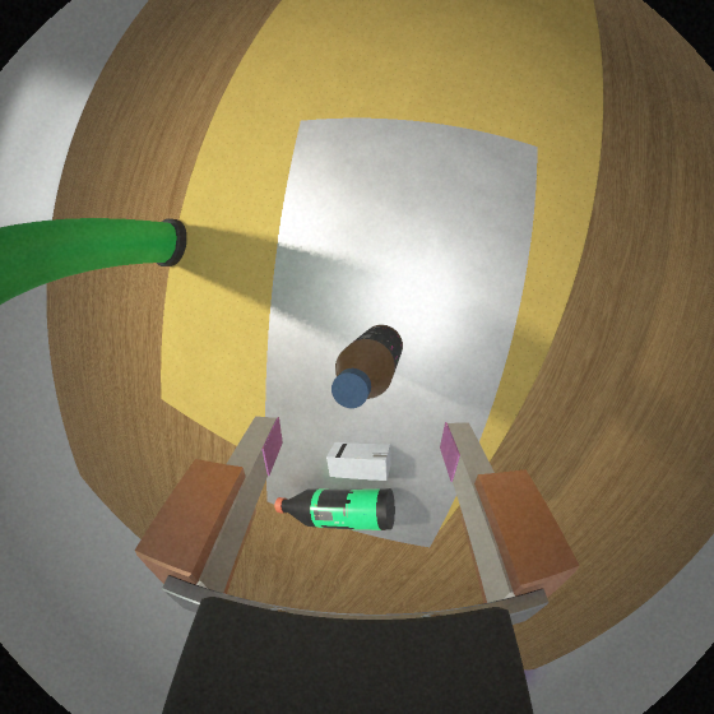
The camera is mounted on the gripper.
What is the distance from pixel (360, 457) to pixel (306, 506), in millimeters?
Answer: 136 millimetres
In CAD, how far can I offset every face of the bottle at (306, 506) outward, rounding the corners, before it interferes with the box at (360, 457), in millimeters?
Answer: 33 millimetres
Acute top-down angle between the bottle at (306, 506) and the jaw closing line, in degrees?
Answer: 14 degrees
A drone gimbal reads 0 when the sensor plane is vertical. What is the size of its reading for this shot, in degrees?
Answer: 70 degrees
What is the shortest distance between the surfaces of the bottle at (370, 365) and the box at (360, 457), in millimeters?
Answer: 124 millimetres
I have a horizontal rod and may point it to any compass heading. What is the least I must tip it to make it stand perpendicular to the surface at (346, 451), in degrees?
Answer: 1 degree
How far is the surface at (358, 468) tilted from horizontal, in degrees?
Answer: 0 degrees
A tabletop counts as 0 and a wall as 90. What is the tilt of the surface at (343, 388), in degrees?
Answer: 0 degrees
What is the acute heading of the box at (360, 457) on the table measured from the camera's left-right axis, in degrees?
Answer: 6 degrees
